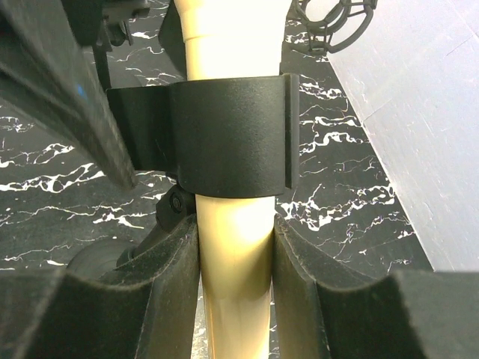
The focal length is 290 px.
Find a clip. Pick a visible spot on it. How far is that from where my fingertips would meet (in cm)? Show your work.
Where the fingertips would meet: at (236, 221), depth ≈ 14.9 cm
Clip: at (225, 134), depth ≈ 9.8 cm
Ahead = object depth − fingertip depth = 9.8 − 14.9 = -5.1 cm
Right of the fingertips ≈ -0.3 cm
Down from the fingertips ≈ -3.6 cm
Distance = √(ahead² + right² + down²) = √((-5.1)² + (-0.3)² + (-3.6)²) = 6.2 cm
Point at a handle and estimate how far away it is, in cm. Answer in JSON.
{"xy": [233, 270], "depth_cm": 11.9}
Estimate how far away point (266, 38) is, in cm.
9.5
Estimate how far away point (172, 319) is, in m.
0.080
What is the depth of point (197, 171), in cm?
10.7
